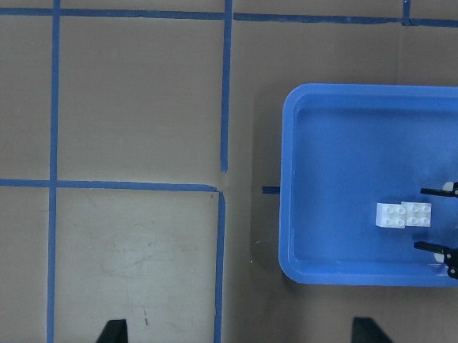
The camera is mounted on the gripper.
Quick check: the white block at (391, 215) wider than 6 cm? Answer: no
